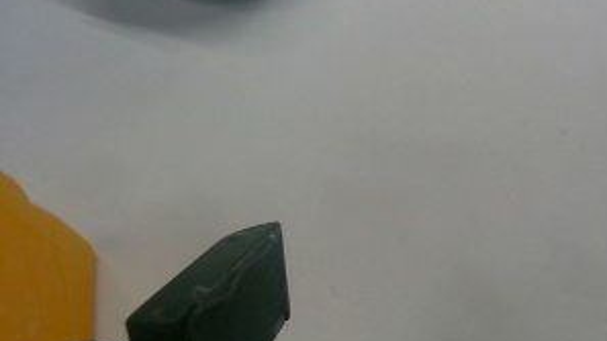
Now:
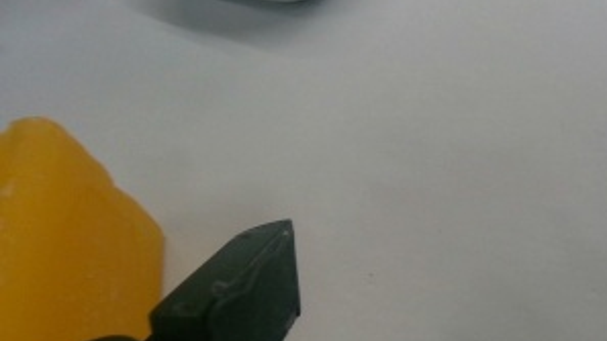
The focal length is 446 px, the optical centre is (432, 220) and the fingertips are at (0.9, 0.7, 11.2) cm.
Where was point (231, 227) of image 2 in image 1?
[174, 243]
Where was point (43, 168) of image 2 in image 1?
out of view
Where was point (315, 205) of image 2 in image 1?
[269, 214]
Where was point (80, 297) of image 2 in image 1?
out of view
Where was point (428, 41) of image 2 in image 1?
[384, 38]
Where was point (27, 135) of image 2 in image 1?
out of view
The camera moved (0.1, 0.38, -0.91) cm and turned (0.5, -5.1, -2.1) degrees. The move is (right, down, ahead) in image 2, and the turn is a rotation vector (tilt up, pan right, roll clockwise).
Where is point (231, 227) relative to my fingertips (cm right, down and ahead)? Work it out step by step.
Match in image 1: (174, 243)
Lens distortion: small
With the camera's turn undone = (174, 243) rotated by (-0.5, 5.1, 2.1) degrees = (224, 237)
Disparity in y = 237 - 227 = 10 px
Pixels from centre = 237 - 220 = 17 px
Depth = (focal length · move down - pixels from centre · move ahead) / disparity = (446 · 0.38 - 17 · (-0.91)) / 10 = (169.48 - (-15.47)) / 10 = 184.95 / 10 = 18.5 cm
Right of the camera = (x - centre x) · depth / focal length = (231 - 432) · 18.5 / 446 = -8.3 cm
Down from the camera = (y - centre y) · depth / focal length = (227 - 220) · 18.5 / 446 = 0.3 cm
From the fingertips = (right, down, depth) - fingertips = (-8.3, 0.3, 18.5) - (0.9, 0.7, 11.2) = (-9.2, -0.4, 7.3) cm
Between the fingers? no
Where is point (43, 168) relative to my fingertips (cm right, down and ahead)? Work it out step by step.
Match in image 1: out of view, so can't triangulate
Estimated depth ≈ 12.2 cm
Right of the camera ≈ -10.8 cm
Down from the camera ≈ -1.4 cm
From the fingertips = (right, down, depth) - fingertips = (-10.8, -1.4, 12.2) - (0.9, 0.7, 11.2) = (-11.7, -2.1, 1.0) cm
Between the fingers? no
